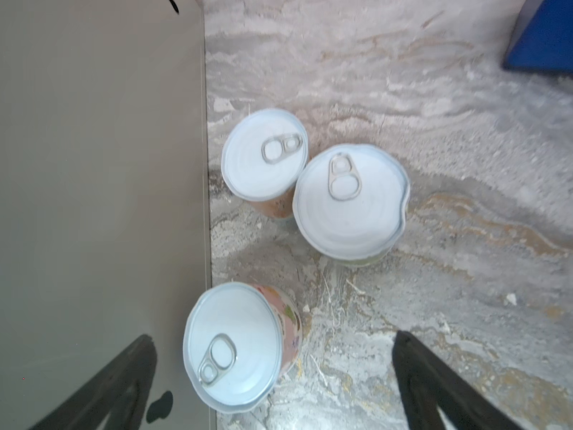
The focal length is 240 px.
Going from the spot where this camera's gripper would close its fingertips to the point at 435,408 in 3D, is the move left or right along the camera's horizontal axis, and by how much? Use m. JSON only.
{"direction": "right", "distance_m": 0.056}

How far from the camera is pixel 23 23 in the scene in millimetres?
120

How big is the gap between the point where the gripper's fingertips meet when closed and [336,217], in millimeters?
93

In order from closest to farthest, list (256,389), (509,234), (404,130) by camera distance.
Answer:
(256,389) → (509,234) → (404,130)

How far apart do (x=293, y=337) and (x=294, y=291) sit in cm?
4.3

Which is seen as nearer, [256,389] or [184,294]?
[256,389]

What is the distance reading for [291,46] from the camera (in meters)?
0.291

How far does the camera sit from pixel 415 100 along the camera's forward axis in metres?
0.230

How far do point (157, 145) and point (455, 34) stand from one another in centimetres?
29.2

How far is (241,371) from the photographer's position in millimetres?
157

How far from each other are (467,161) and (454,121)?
0.118 ft

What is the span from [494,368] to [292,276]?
0.148 m

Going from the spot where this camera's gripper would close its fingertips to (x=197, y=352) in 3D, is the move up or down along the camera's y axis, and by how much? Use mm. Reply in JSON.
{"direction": "down", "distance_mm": 42}

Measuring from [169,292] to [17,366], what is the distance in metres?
0.094

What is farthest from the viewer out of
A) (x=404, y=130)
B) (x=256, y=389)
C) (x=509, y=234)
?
(x=404, y=130)

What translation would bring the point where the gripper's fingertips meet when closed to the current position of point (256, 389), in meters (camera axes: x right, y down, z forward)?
(-0.011, 0.054, 0.057)

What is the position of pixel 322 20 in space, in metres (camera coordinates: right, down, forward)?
(0.042, -0.217, 0.286)

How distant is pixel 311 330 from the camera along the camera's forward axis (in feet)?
0.679

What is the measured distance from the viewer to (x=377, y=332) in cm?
19.4

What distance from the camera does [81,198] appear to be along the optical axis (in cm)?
13.4

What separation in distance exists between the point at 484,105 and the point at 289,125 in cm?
16.5

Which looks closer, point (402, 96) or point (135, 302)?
point (135, 302)

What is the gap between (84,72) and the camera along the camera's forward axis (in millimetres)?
150

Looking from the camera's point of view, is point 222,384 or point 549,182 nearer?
point 222,384

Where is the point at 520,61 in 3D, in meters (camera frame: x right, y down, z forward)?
(0.183, -0.113, 0.201)

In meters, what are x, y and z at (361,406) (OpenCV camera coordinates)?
(0.055, 0.133, 0.185)

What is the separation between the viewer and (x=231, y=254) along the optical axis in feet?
0.807
